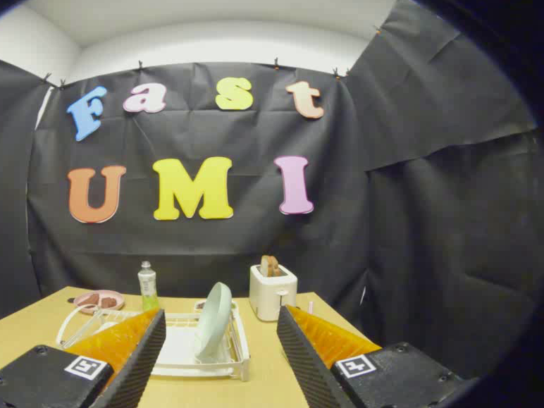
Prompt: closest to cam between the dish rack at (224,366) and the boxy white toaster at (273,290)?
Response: The dish rack

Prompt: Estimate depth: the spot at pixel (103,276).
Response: 76.2cm

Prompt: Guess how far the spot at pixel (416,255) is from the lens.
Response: 75.3cm

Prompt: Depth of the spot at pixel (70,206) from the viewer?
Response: 73.8cm

